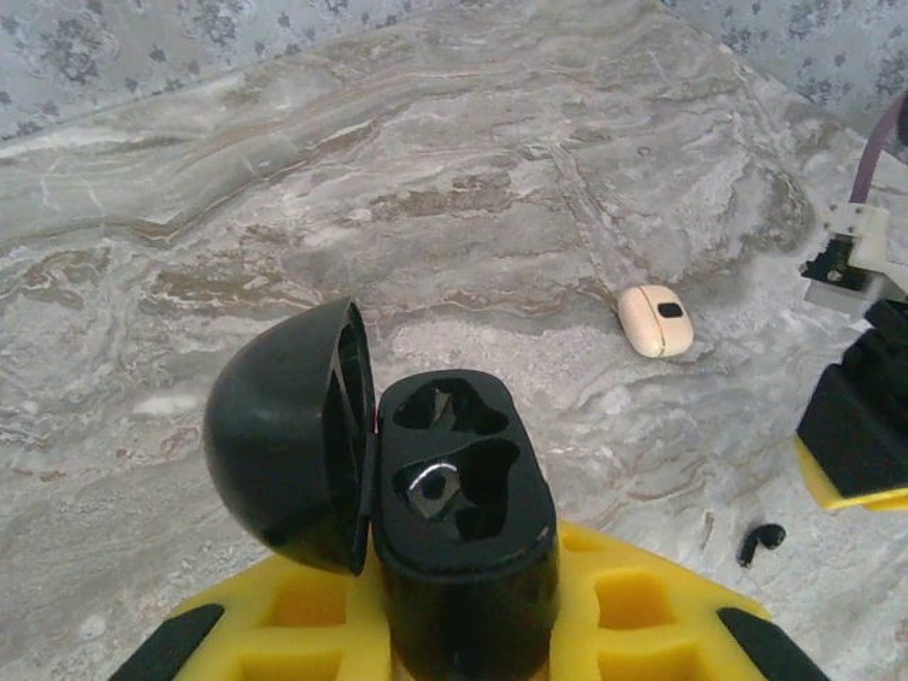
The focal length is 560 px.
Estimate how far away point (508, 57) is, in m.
0.55
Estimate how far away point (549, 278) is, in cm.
40.9
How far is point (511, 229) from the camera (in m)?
0.43
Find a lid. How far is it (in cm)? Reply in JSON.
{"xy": [291, 403], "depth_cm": 6.0}
